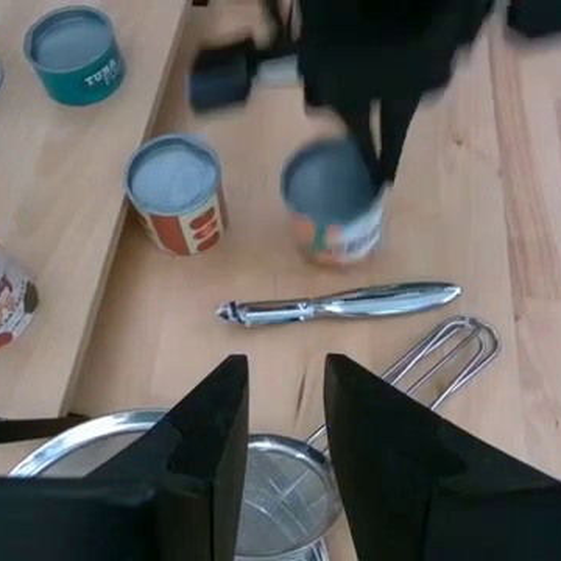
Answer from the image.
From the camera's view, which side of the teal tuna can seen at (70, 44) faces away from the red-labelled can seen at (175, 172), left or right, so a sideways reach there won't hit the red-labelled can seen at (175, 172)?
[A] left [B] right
[A]
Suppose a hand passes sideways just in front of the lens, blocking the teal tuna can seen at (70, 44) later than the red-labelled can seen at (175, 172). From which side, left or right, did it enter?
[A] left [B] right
[B]
